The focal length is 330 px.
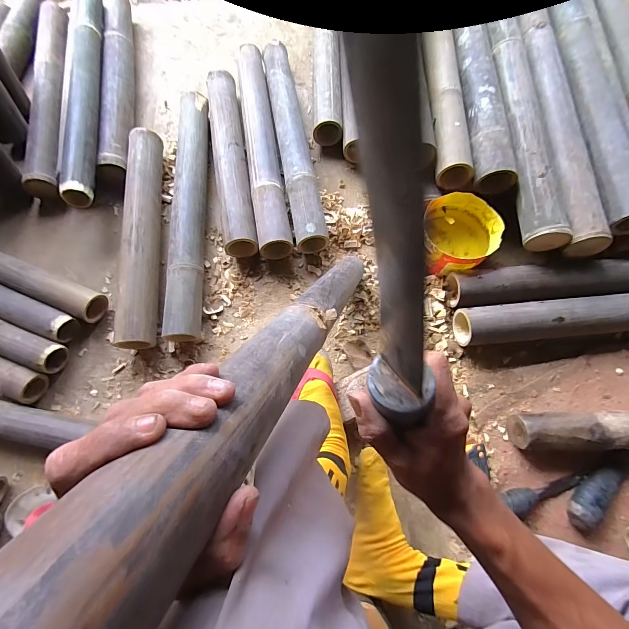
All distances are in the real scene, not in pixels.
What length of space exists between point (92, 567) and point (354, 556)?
512 mm

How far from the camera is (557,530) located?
539 mm

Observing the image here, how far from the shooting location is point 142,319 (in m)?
0.61

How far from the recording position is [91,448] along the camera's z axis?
5.40 inches

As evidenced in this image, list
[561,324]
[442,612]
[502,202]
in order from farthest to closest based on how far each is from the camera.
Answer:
[502,202], [561,324], [442,612]

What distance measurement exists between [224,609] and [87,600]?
0.207ft

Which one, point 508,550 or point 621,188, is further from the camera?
point 621,188

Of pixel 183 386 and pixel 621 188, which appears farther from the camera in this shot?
pixel 621 188

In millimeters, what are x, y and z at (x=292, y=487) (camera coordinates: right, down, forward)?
(-16, 126, 242)

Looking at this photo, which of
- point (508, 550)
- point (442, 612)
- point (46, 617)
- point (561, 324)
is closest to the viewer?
point (46, 617)

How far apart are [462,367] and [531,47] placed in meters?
0.75

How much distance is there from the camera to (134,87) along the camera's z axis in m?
0.81

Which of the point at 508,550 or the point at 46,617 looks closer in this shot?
the point at 46,617

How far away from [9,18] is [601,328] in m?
1.45

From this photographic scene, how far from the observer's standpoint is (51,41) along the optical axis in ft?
2.52

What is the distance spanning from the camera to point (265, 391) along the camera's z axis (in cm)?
20.8

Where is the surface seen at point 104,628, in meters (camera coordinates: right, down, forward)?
(-0.059, 0.089, 0.093)

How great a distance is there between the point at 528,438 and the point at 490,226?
0.40 m

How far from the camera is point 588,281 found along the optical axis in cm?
62.1

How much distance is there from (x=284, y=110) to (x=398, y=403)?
30.33 inches

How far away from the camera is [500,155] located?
0.64 metres

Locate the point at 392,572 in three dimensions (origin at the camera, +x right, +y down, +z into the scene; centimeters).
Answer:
(11.1, 36.6, 46.9)

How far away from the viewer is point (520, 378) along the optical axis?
2.052 feet
